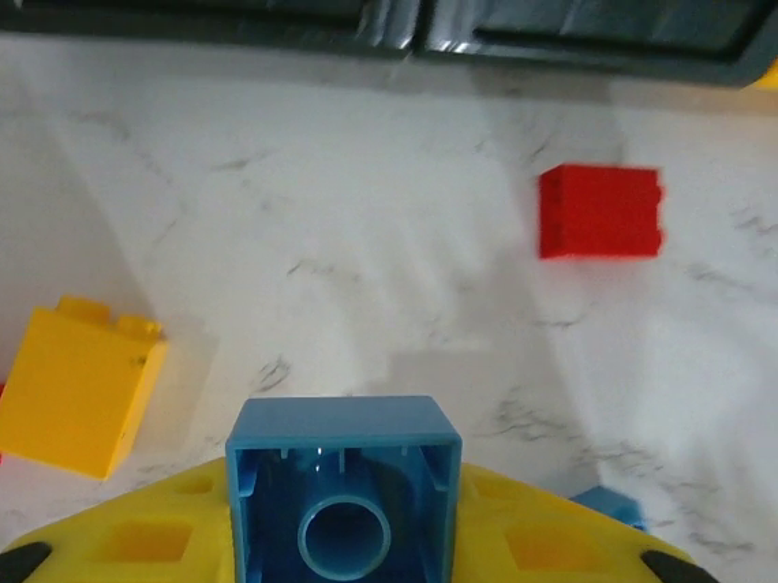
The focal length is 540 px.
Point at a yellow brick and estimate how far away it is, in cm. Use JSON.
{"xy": [85, 372], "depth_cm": 13.9}
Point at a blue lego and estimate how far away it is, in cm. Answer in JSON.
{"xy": [346, 484], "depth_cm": 7.7}
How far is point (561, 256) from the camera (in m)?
0.186
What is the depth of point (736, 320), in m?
0.210
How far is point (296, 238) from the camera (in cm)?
18.0
